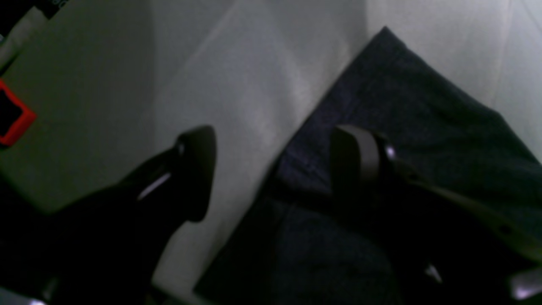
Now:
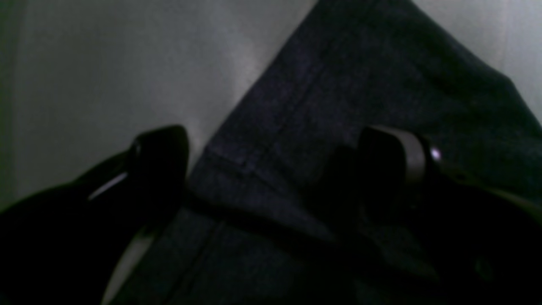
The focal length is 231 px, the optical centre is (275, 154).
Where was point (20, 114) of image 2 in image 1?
[165, 127]
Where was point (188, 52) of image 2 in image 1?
[269, 90]
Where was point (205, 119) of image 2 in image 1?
[280, 135]
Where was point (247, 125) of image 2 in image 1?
[308, 139]
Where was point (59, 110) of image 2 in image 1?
[189, 126]
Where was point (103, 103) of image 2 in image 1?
[215, 122]
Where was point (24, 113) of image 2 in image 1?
[167, 126]
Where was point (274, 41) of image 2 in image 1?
[325, 84]
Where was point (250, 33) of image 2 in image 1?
[309, 78]
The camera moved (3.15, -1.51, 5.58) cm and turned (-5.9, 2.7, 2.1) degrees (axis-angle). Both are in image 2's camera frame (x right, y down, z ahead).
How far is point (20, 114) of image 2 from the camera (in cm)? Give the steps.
In image 1: (165, 127)
Lens distortion: too large to triangulate
Estimated depth ≈ 10.8 cm
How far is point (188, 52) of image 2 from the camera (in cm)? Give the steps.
In image 1: (269, 90)
Lens distortion: small
With the camera's turn undone = (269, 90) rotated by (5.9, -2.7, -2.1) degrees = (255, 64)
Parallax in x = 255 - 188 = 67 px
Pixels from centre = 255 - 275 = -20 px
Depth = (focal length * move right - pixels from centre * move ahead) / parallax = (231 * 3.15 - (-20) * 5.58) / 67 = (727.65 - (-111.6)) / 67 = 839.25 / 67 = 12.5 cm
